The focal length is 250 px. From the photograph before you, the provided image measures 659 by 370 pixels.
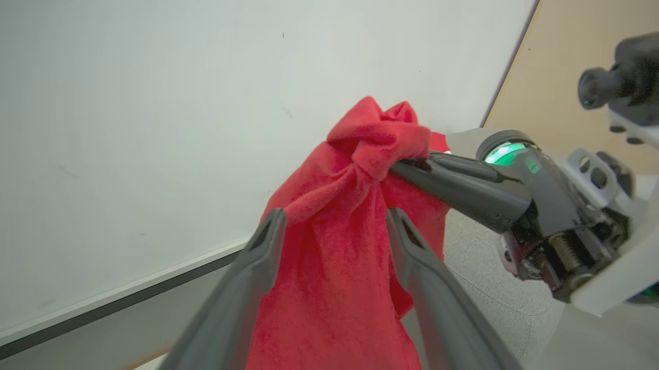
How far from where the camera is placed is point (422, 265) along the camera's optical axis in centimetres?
7.6

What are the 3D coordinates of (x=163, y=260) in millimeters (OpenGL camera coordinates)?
(-402, -155, -602)

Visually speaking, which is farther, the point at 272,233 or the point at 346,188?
the point at 346,188

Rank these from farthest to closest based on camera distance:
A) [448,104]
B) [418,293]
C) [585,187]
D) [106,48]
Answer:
[448,104]
[106,48]
[585,187]
[418,293]

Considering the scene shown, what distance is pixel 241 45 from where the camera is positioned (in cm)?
48.7

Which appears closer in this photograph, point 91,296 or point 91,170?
point 91,170

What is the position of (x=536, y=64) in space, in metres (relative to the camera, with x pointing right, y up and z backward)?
(0.928, 0.594, -1.085)

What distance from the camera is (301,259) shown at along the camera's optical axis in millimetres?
134

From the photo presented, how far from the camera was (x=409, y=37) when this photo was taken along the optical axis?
767 millimetres

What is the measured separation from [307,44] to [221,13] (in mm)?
196

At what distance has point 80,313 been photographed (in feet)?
1.694

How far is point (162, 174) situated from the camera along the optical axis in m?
0.508

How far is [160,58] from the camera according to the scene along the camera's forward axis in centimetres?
41.4

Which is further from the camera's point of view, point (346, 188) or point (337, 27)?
point (337, 27)

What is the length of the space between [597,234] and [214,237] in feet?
2.335

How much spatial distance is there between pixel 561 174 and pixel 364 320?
0.127m

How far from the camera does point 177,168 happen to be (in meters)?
0.522

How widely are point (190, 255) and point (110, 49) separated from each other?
471 millimetres

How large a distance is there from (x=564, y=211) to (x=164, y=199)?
0.626m

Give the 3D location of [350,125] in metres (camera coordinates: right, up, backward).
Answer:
(0.011, 0.036, -0.127)

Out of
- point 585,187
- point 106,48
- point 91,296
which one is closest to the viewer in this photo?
point 585,187

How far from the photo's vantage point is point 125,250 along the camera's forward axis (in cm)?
53.0

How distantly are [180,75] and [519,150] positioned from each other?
0.520 meters
